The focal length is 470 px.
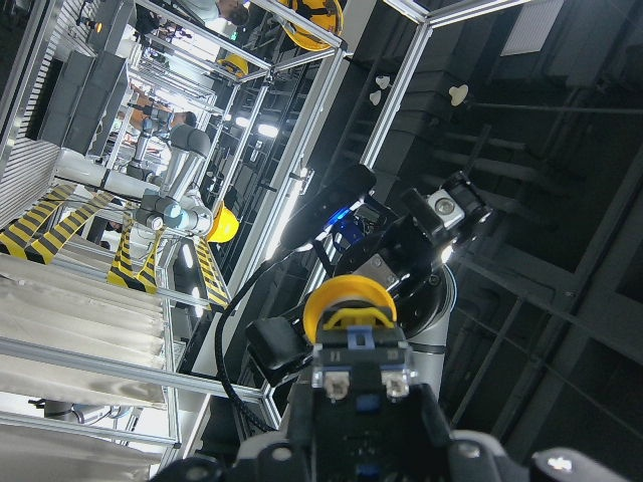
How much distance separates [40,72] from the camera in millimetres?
1553

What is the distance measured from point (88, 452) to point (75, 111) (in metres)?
1.385

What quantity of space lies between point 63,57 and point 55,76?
0.084m

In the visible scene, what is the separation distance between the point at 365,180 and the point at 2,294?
3025mm

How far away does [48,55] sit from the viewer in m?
1.569

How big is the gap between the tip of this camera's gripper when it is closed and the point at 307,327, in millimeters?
39

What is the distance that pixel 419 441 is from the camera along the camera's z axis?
0.136m

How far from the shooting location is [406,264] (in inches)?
11.35

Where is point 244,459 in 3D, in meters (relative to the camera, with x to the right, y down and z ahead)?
(-0.019, 0.053, 0.114)

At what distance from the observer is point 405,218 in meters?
0.292

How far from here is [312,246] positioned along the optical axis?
346 mm

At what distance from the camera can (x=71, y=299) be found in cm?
297.4

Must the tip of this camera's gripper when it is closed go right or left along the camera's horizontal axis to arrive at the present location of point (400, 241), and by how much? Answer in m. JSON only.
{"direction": "right", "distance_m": 0.035}

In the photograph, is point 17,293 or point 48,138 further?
point 17,293

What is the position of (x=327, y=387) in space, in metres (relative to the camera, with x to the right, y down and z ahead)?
(0.001, 0.041, 0.132)

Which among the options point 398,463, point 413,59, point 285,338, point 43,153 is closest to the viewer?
point 398,463

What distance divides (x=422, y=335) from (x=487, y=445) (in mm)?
267

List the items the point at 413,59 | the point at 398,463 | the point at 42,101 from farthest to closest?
1. the point at 42,101
2. the point at 413,59
3. the point at 398,463

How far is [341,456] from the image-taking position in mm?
128

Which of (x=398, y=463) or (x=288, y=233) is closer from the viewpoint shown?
(x=398, y=463)

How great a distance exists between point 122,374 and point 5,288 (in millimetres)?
1992

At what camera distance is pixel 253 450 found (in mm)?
117

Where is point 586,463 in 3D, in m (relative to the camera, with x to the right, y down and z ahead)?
(0.059, 0.050, 0.104)

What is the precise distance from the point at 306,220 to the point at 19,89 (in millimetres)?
1523

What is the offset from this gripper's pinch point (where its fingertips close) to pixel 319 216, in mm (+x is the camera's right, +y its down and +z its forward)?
(-15, -77, 181)

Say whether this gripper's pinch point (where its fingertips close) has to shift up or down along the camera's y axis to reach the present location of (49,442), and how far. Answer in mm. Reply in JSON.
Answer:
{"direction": "down", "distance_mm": 766}

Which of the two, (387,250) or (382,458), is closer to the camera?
(382,458)
